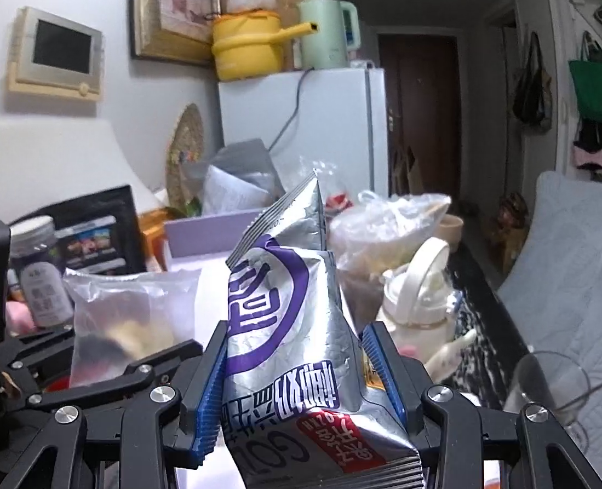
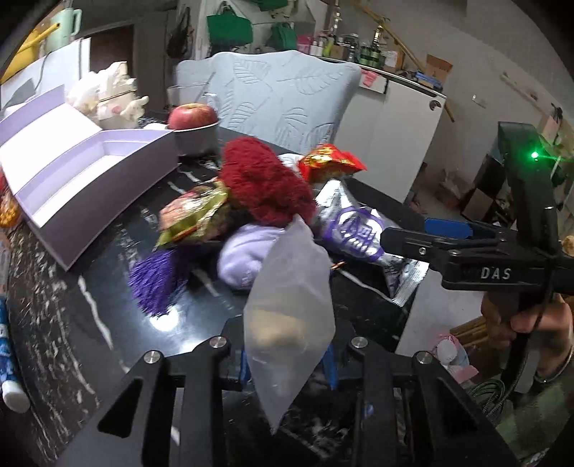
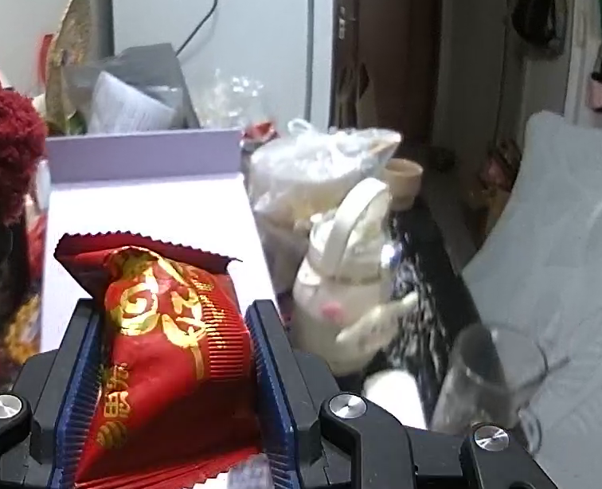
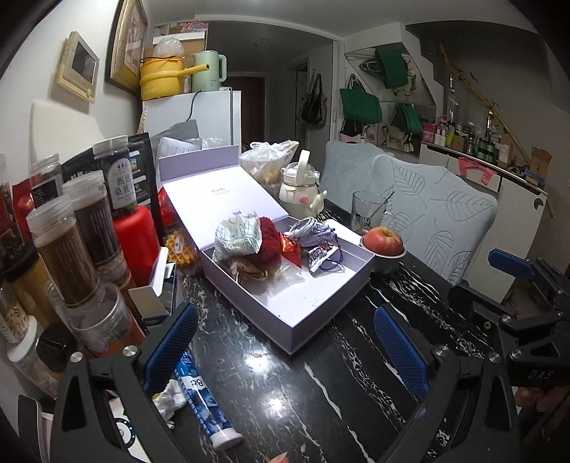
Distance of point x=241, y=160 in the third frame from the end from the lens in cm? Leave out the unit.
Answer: 16.6
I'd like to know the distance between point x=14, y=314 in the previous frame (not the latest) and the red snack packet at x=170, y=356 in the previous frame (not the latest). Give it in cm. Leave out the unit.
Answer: 45.1
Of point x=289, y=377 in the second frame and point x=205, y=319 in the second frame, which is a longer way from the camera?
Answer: point x=205, y=319 in the second frame
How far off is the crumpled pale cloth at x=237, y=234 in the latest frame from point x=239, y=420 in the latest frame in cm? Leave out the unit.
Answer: 26.6
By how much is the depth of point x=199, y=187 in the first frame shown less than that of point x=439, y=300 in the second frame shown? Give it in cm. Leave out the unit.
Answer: 42.7
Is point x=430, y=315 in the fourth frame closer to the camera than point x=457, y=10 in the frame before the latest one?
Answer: Yep
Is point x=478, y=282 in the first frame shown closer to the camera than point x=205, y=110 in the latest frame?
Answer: Yep
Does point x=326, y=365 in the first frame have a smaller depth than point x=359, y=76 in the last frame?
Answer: Yep
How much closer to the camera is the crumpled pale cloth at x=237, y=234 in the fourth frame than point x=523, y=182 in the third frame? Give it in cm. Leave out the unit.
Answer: 60.9
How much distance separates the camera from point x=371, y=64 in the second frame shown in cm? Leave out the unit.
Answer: 105.2
